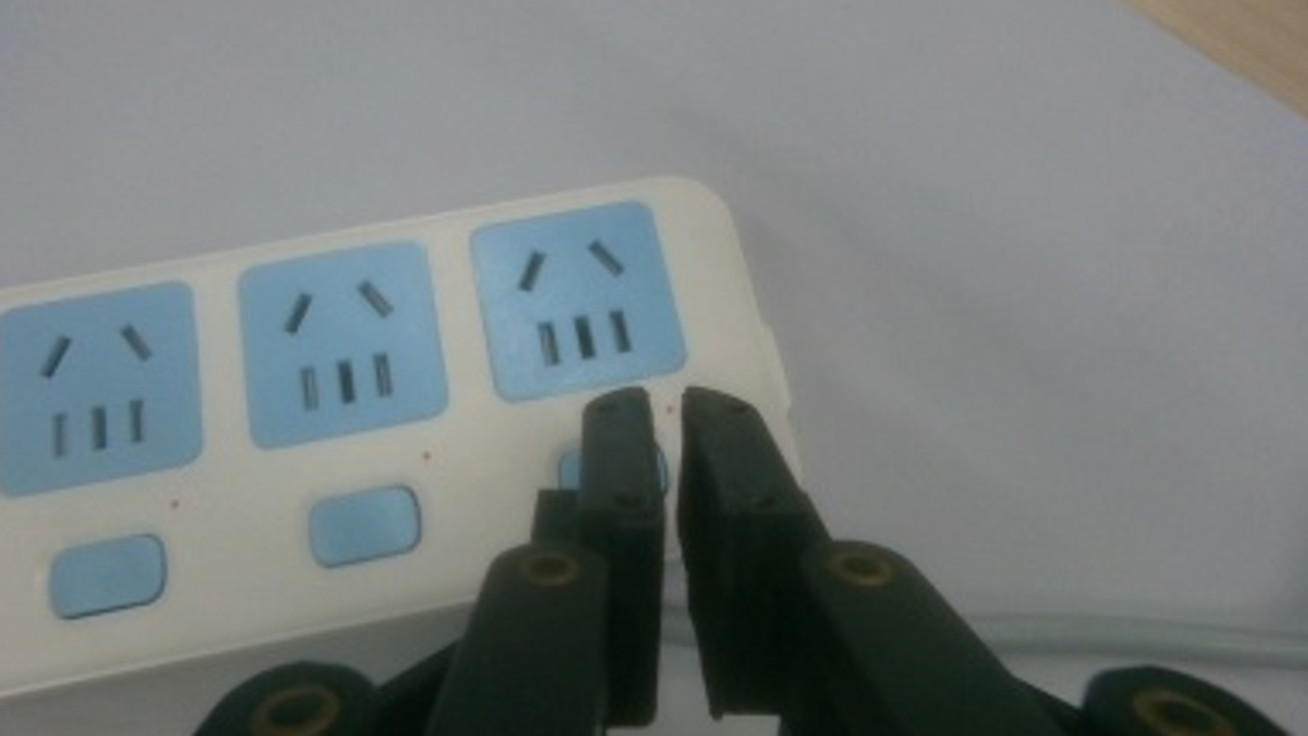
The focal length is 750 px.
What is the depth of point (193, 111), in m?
0.176
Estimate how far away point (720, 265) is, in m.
0.137
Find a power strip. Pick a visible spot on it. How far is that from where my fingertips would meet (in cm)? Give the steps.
Where the fingertips would meet: at (657, 443), depth: about 11.2 cm
Power strip: at (224, 450), depth: about 12.5 cm
Ahead = object depth - fingertip depth = 12.5 - 11.2 = 1.3 cm
Right of the fingertips: about -7.2 cm
Down from the fingertips: about 0.2 cm
Distance = sqrt(ahead^2 + right^2 + down^2) = sqrt(1.3^2 + (-7.2)^2 + 0.2^2) = 7.3 cm
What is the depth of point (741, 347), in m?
0.133
